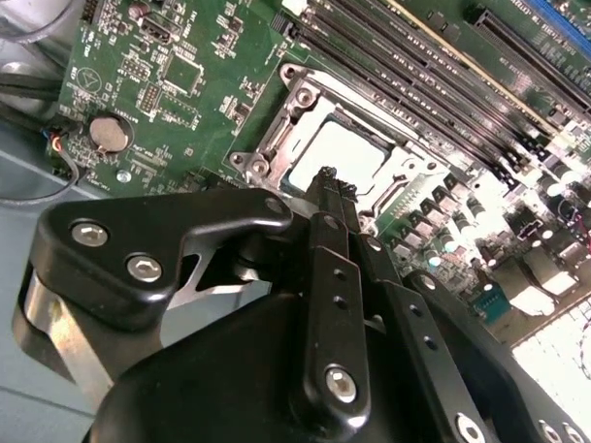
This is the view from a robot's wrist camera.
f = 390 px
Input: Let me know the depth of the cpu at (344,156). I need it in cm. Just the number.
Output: 20.7
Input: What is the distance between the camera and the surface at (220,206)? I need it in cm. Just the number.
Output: 10.1
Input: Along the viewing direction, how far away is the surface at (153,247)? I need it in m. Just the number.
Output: 0.078
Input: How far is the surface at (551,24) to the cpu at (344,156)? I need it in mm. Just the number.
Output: 111
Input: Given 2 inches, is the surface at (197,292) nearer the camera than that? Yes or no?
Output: No.
